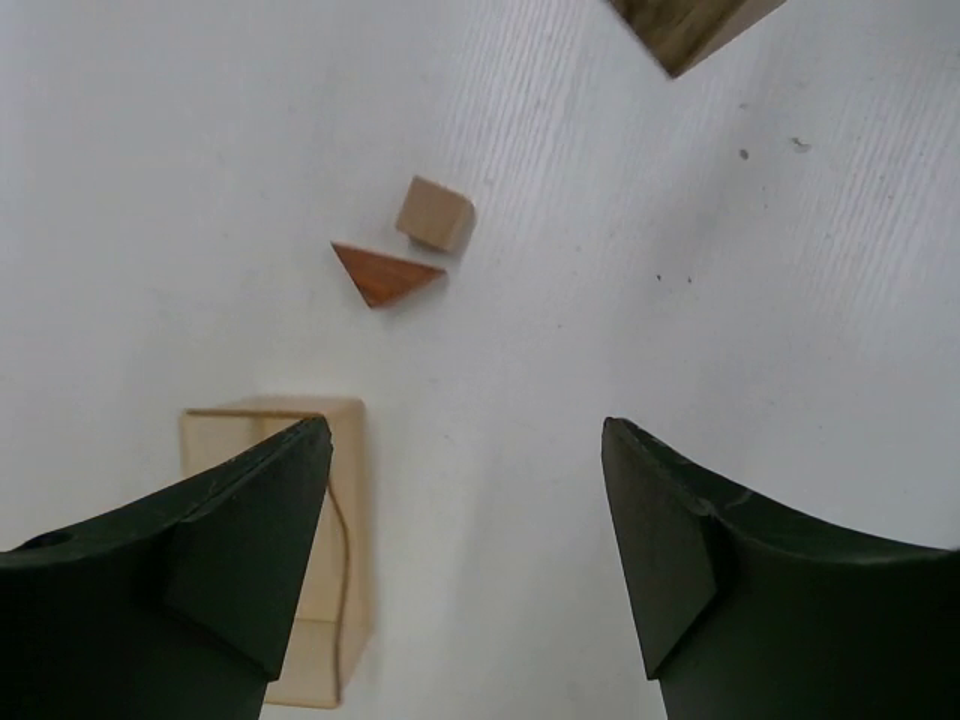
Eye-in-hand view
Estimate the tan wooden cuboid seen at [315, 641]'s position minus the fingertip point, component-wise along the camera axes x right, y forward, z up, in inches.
(-3.7, 7.7, -5.7)
